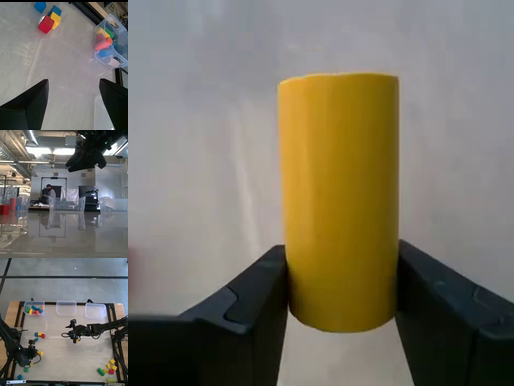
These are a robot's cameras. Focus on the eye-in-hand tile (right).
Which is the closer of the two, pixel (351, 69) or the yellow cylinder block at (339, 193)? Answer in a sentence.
The yellow cylinder block at (339, 193) is closest.
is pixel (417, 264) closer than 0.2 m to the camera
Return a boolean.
True
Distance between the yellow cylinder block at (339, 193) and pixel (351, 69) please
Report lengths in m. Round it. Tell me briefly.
About 0.16 m, straight-line.
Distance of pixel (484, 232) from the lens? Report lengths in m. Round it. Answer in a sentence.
The depth is 0.19 m.
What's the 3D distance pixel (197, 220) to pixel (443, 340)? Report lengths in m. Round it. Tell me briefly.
roughly 0.18 m
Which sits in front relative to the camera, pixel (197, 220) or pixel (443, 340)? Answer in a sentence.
Pixel (443, 340) is the nearer one.
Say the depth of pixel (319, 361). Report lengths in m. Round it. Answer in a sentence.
Pixel (319, 361) sits about 0.19 m away.
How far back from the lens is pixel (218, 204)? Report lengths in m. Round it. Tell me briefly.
Approximately 0.22 m.
